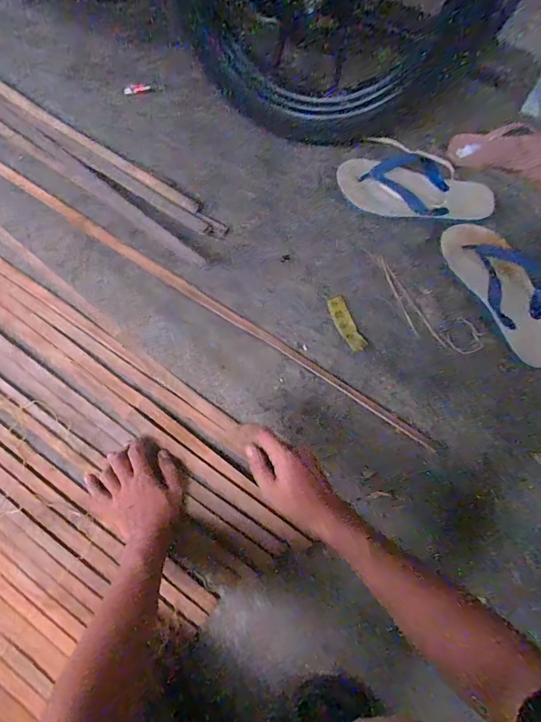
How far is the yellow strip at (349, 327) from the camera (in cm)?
64.9
